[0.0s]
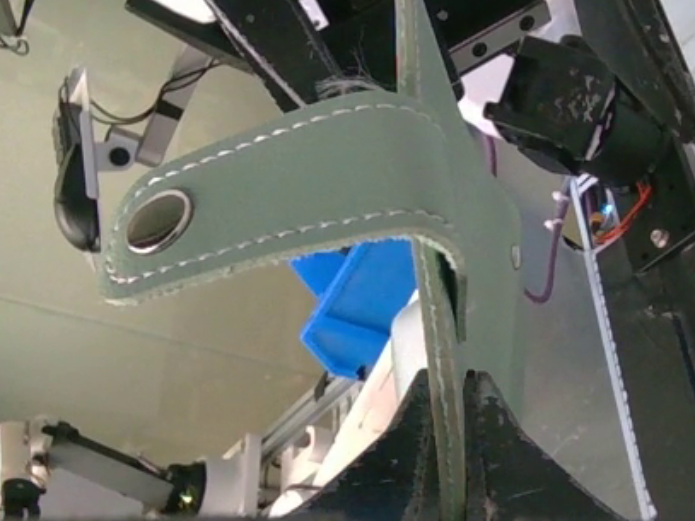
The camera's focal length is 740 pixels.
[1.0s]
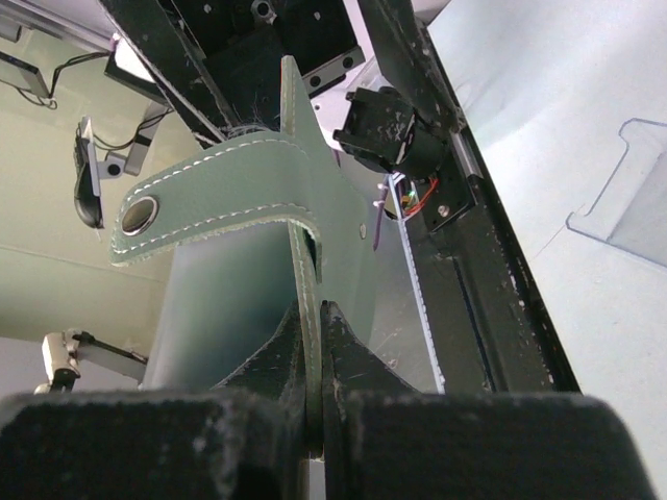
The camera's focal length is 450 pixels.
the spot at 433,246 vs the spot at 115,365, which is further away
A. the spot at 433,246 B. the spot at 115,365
B. the spot at 115,365
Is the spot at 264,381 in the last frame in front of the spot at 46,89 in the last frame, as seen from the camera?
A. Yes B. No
A. Yes
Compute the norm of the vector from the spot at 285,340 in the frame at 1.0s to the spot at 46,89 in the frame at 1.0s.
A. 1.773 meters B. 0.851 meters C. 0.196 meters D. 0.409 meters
B. 0.851 meters
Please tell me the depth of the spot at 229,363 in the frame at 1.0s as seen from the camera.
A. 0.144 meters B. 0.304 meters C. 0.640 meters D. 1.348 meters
A. 0.144 meters
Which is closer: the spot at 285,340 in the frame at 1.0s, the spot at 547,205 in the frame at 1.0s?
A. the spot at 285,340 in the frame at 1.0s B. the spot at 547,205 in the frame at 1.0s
A. the spot at 285,340 in the frame at 1.0s
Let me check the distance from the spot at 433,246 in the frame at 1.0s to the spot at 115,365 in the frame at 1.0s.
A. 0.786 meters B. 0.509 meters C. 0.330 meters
A. 0.786 meters
